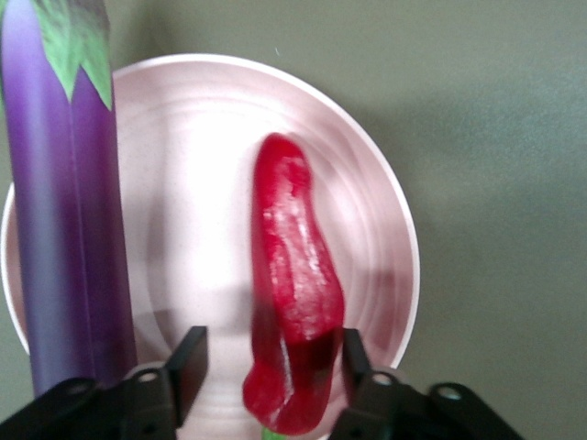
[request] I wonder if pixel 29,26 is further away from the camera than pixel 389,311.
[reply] No.
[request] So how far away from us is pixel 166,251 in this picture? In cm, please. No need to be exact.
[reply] 19 centimetres.
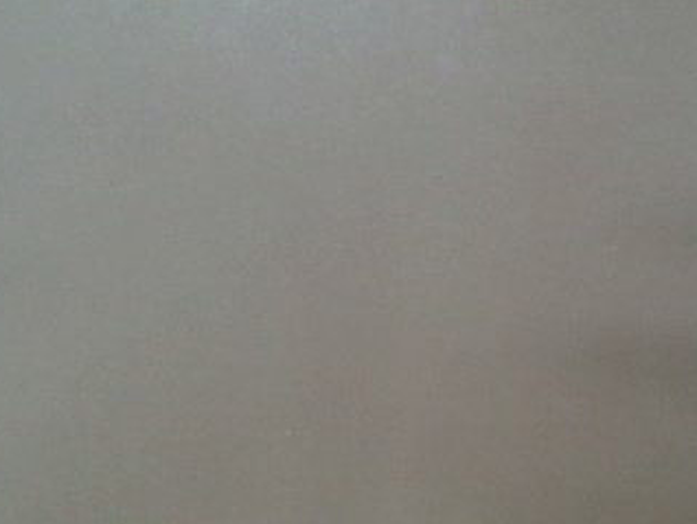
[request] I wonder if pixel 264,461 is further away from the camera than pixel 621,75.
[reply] Yes.
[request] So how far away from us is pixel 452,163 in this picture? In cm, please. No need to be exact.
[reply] 61 centimetres.
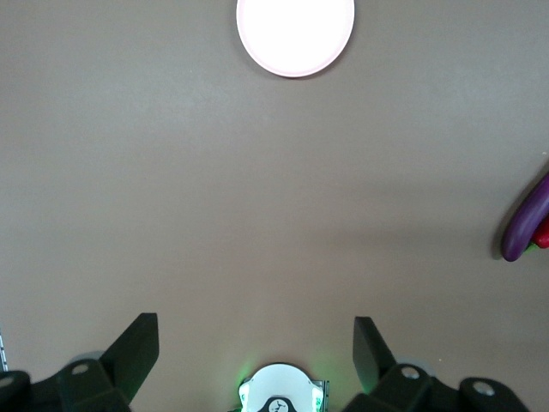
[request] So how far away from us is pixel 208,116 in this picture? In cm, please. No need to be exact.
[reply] 63 centimetres.
